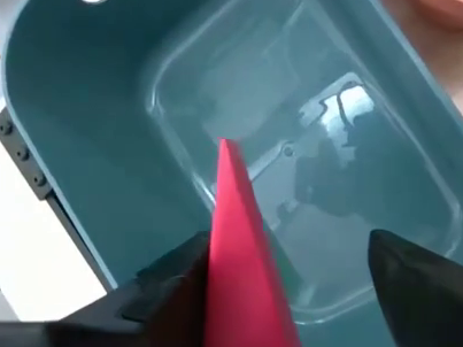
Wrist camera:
Measure the sideways offset of the red block located at (232, 238) from the jaws. (Unit: millimetres) Use a full sentence. With respect to the gripper tips, the lateral displacement of the red block located at (232, 238) is 16 mm to the left.
right shift needed to reach the teal tray located at (60, 112)? Yes or no? No
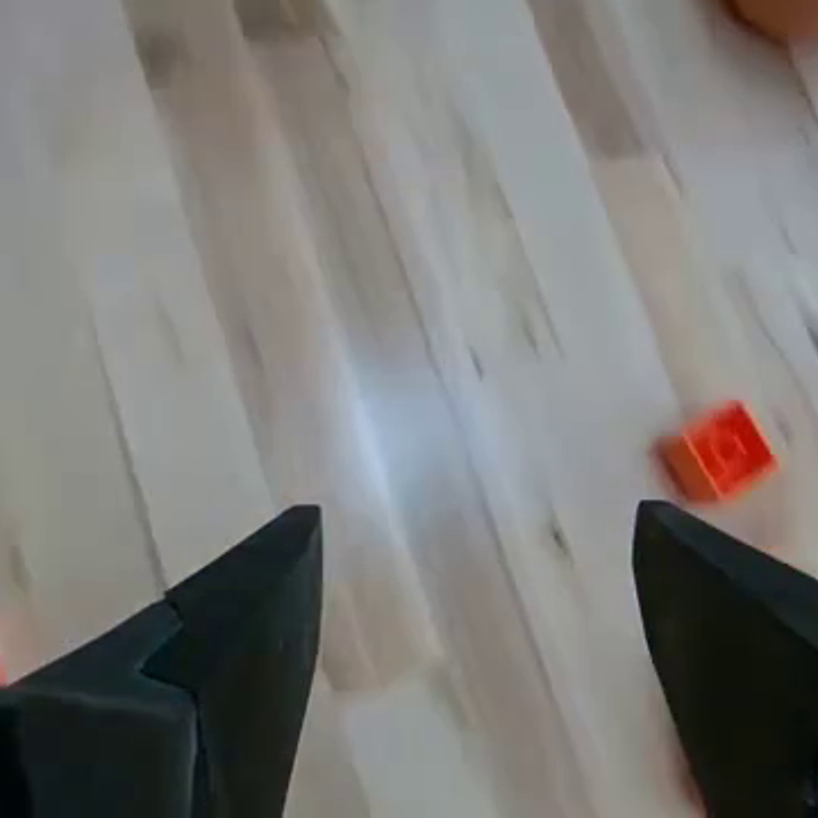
Measure the sideways offset of the small orange block from the jaws. (Unit: millimetres) Use a full sentence. With respect to the gripper tips, the lateral displacement of the small orange block is 116 mm to the right.
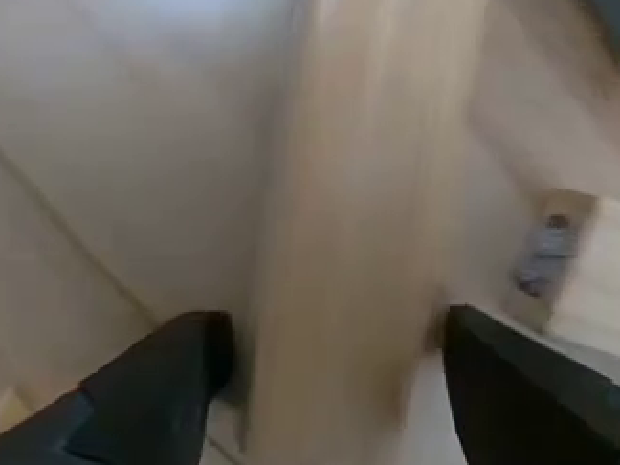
Measure the sideways offset of the pale wooden block located at (376, 171) from the jaws. (Unit: millimetres) Use a full sentence. With respect to the gripper tips, the lateral displacement of the pale wooden block located at (376, 171) is 6 mm to the right.
